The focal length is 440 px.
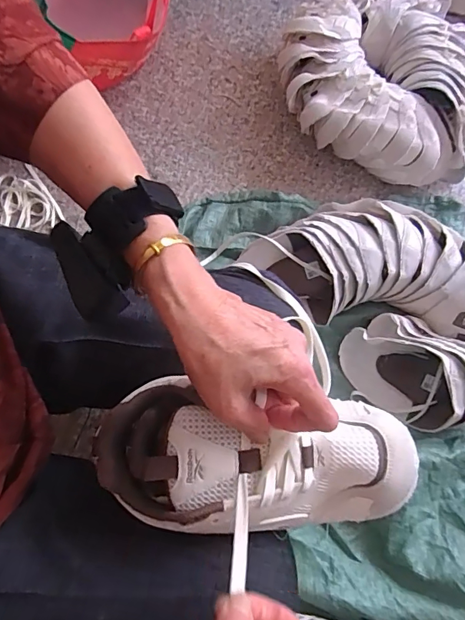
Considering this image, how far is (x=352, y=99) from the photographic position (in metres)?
0.723

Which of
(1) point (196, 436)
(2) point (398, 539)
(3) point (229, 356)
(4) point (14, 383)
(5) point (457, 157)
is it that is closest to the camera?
(3) point (229, 356)

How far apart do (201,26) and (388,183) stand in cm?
51.0

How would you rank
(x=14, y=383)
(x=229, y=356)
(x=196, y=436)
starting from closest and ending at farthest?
(x=229, y=356), (x=196, y=436), (x=14, y=383)

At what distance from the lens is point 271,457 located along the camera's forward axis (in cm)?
31.2

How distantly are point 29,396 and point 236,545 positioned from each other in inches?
7.45

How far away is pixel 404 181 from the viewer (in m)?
0.783

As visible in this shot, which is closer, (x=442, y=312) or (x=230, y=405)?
(x=230, y=405)

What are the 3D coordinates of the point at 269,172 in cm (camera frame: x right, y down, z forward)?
(7.3, -26.5, 82.8)

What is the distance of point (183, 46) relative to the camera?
879mm

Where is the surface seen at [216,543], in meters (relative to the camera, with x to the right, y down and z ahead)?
(-0.010, 0.166, 0.324)

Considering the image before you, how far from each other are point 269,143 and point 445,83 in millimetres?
322

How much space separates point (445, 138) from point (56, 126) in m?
0.719

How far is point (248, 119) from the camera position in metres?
0.848

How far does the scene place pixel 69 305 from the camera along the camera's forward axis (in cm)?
35.1

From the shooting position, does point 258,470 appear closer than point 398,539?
Yes

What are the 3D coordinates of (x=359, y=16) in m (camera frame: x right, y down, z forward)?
(0.231, -0.529, 0.761)

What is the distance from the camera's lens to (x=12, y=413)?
33.4 cm

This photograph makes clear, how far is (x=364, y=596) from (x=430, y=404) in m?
0.291

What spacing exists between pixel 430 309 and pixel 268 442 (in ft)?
1.629

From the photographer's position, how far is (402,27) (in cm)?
75.1

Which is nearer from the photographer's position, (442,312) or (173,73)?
(442,312)

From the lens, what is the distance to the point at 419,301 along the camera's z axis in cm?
70.6
